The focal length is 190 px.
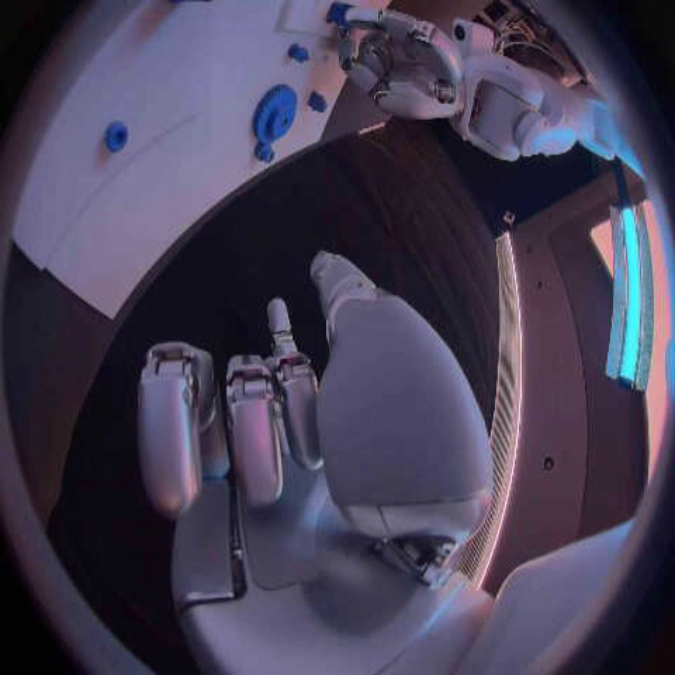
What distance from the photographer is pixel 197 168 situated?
5.00 inches

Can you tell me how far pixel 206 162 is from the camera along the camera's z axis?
13.1 cm

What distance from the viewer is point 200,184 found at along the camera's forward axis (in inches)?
5.75

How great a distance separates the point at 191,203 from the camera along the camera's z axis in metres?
0.152

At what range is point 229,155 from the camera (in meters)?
0.153

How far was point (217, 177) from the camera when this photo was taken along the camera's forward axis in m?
0.162

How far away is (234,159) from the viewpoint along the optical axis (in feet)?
0.534

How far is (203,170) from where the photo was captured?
0.446 feet
